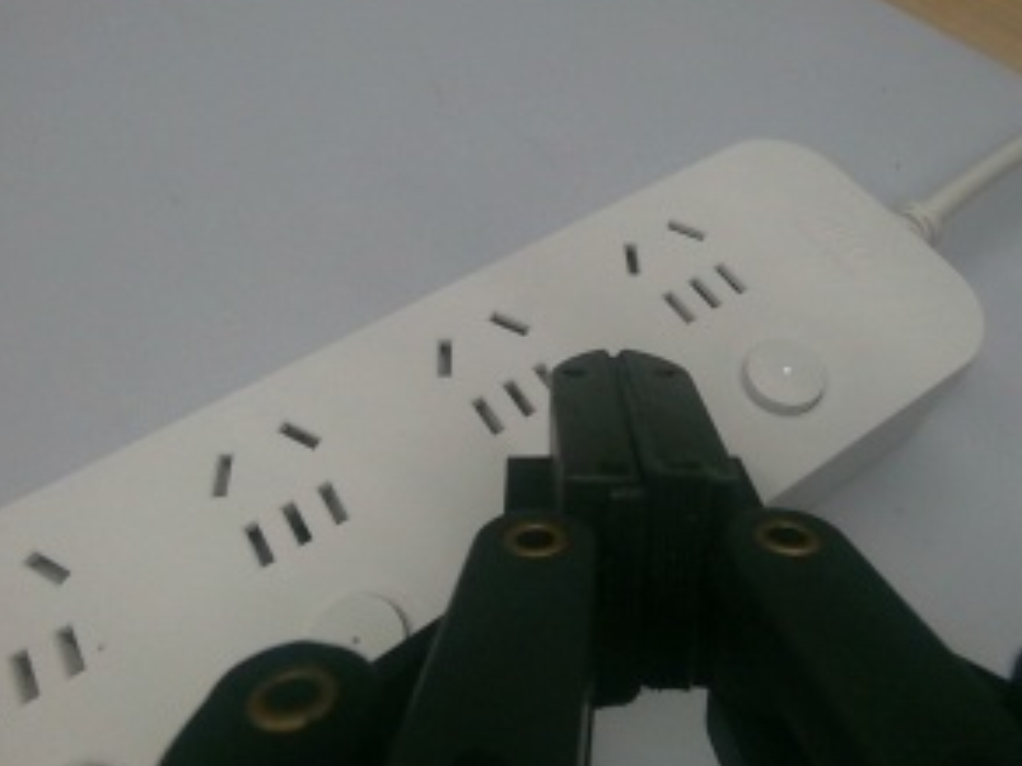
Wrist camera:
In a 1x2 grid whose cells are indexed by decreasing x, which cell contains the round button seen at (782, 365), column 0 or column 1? column 0
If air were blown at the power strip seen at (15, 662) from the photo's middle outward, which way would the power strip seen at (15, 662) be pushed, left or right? left
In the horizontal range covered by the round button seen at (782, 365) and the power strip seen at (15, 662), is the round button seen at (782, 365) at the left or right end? right
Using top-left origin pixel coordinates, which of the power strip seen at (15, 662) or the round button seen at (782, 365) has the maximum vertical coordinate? the power strip
